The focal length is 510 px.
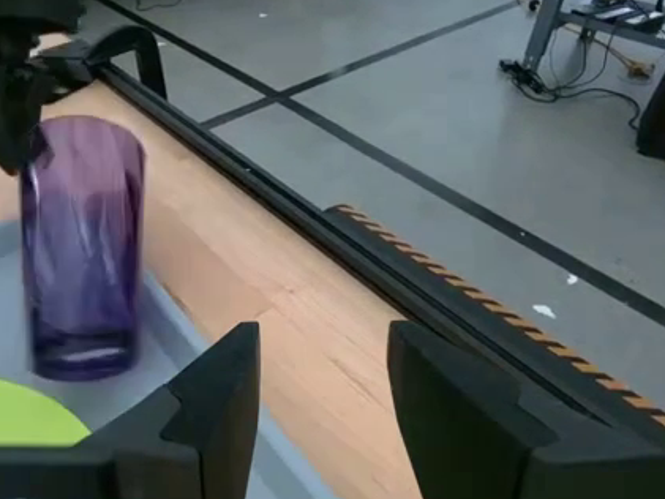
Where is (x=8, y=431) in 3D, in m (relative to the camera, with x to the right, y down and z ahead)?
(-0.187, 0.105, 0.271)

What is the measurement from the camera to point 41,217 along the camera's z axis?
269 millimetres

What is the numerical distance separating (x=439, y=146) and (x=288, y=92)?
0.77 meters

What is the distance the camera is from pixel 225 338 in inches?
3.65

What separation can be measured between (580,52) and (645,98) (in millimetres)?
479

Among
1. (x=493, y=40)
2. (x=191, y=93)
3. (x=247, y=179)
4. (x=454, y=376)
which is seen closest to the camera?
(x=454, y=376)

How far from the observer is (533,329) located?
1.47 metres

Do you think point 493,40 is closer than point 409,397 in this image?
No

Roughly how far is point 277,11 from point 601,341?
2.63 metres

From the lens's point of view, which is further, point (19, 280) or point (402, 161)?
point (402, 161)

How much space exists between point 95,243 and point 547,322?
1459 millimetres

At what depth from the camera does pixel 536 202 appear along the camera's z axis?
1.92 m

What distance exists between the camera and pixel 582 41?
2858 mm

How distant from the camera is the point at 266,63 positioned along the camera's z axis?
263.7 centimetres

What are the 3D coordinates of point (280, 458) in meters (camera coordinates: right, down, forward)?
(-0.030, 0.116, 0.280)

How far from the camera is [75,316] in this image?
27.6 centimetres

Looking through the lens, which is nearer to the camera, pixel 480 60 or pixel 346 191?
pixel 346 191

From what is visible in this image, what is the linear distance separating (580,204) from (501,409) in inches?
80.83

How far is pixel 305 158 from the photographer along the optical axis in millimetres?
2039

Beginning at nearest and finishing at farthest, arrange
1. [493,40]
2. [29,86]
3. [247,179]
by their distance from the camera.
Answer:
[29,86]
[247,179]
[493,40]

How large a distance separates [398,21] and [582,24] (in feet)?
3.27

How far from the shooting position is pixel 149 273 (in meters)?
0.37

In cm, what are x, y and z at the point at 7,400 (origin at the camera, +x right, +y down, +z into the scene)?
(-19.6, 9.1, 28.3)
